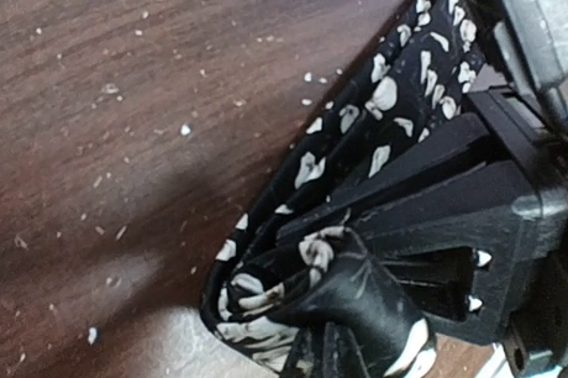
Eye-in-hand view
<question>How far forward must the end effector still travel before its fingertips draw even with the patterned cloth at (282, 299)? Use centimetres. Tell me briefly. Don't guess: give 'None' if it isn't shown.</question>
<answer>I'd say 0.6 cm.</answer>
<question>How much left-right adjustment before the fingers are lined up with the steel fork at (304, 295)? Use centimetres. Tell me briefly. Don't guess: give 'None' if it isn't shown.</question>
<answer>None</answer>
